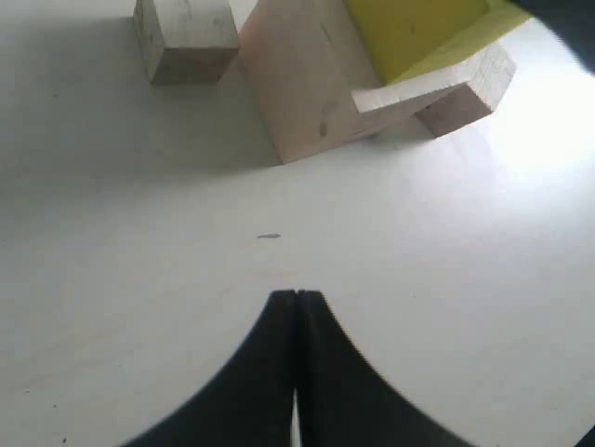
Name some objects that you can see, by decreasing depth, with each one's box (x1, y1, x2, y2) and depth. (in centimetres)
wooden block: [416, 47, 516, 137]; 28.8 cm
wooden block: [240, 0, 489, 163]; 21.8 cm
wooden block: [134, 0, 239, 85]; 21.3 cm
yellow block: [345, 0, 530, 84]; 18.2 cm

